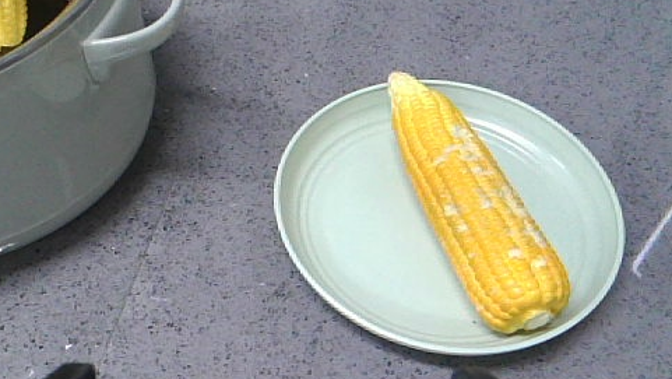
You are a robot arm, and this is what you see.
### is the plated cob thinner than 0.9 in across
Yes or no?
No

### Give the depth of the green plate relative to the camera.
About 16.0 in

